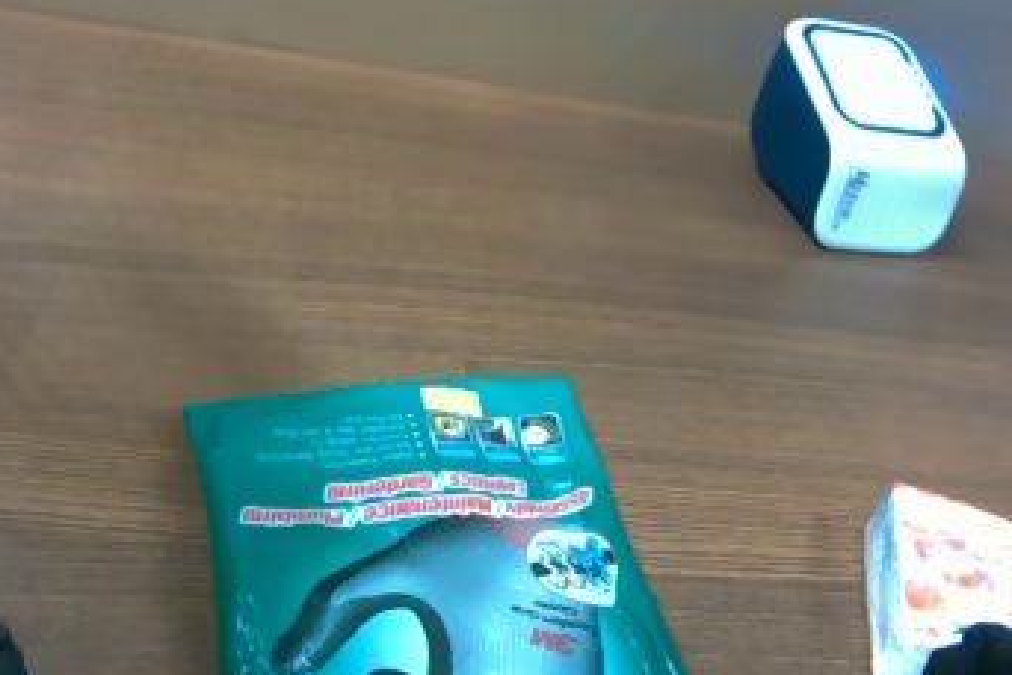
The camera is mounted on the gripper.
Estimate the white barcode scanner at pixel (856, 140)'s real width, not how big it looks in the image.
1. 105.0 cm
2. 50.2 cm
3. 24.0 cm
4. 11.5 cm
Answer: 4
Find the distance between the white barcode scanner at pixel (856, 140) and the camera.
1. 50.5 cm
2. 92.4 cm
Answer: 1
